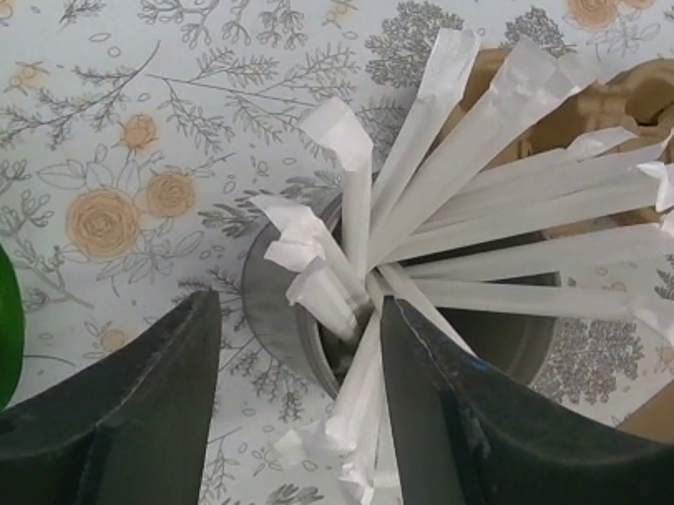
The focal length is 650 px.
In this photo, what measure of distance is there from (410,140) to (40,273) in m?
0.233

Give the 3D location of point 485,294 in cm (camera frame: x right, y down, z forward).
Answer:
(6.3, 1.8, 27.9)

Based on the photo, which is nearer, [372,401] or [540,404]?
[540,404]

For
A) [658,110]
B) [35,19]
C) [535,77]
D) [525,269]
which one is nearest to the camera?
[535,77]

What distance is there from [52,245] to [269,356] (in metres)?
0.138

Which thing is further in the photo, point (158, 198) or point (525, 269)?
point (158, 198)

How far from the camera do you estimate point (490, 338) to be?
11.07 inches

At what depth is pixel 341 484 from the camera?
0.190 meters

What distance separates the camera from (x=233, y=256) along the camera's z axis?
1.245ft

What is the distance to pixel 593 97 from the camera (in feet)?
1.262

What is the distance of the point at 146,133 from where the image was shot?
367 millimetres

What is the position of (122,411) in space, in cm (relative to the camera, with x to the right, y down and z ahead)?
(-2.7, 2.0, 8.1)

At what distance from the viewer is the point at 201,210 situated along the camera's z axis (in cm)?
37.5

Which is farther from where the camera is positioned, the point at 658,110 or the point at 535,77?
the point at 658,110

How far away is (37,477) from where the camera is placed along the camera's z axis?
5.0 centimetres

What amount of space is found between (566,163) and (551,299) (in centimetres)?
6.2

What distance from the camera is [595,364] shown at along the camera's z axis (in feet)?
1.467

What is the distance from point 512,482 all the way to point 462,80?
0.164 metres

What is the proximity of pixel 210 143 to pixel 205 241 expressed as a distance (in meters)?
0.057

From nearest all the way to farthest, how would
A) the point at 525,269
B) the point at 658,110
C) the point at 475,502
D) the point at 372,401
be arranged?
the point at 475,502 < the point at 372,401 < the point at 525,269 < the point at 658,110

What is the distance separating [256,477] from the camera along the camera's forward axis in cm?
38.0

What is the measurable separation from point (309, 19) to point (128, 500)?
365mm

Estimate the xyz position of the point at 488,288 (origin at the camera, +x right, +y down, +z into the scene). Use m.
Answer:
(0.064, 0.015, 0.278)
